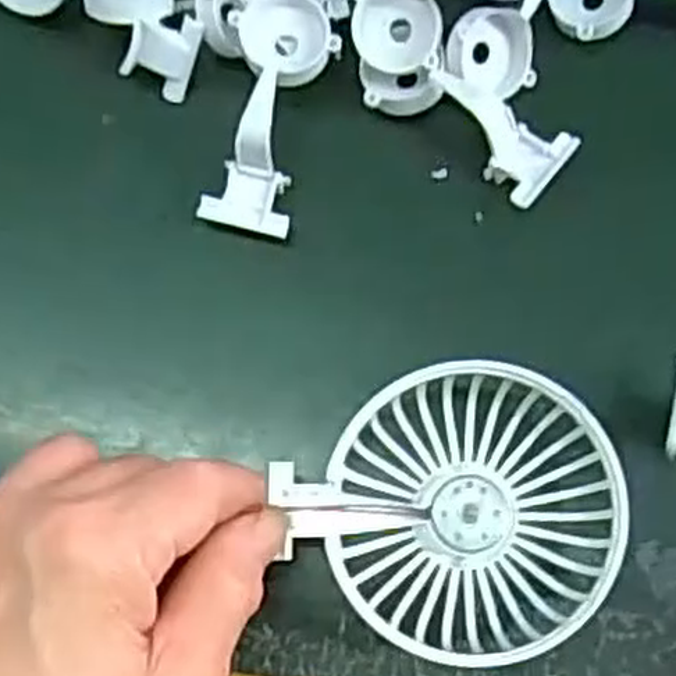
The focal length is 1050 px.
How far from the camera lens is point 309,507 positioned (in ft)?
1.039

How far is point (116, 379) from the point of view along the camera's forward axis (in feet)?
1.141

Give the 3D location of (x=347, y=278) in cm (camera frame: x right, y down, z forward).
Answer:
(0.3, -2.0, 36.1)

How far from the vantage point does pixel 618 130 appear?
350 mm

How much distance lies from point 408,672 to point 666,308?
14.8cm

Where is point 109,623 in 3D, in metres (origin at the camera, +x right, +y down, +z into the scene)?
(-0.053, 0.066, 0.243)

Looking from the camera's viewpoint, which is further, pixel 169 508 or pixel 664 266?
pixel 664 266

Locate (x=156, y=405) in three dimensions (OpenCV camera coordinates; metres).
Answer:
(-0.059, 0.022, 0.345)

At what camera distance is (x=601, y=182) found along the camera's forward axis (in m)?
0.350

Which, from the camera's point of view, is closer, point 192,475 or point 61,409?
point 192,475

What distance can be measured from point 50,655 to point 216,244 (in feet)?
0.530

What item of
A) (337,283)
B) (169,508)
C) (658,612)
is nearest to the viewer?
(169,508)

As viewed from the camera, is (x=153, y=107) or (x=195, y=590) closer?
(x=195, y=590)

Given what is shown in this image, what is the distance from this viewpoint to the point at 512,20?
0.347m

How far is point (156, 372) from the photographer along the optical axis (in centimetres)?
34.9

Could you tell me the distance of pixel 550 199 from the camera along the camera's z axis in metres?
0.351

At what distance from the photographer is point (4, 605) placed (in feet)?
0.800

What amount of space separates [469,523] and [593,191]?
11.9 cm

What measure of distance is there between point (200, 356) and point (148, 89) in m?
0.092

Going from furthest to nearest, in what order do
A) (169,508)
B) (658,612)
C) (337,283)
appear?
(337,283), (658,612), (169,508)

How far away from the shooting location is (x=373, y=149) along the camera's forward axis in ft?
1.178

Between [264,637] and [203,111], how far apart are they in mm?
175

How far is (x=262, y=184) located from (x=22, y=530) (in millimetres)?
145
